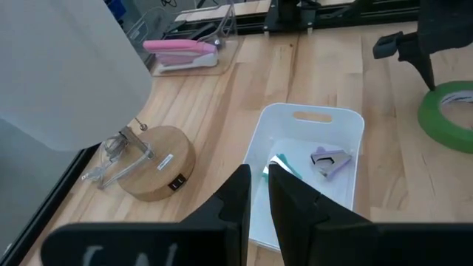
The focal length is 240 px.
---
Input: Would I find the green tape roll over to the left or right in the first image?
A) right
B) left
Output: A) right
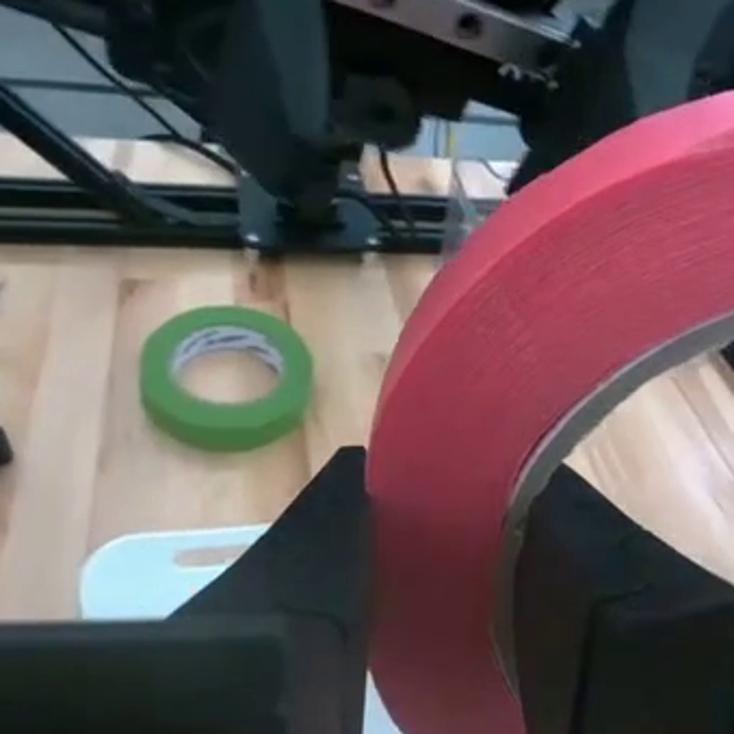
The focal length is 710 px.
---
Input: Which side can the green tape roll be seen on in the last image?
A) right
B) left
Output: B) left
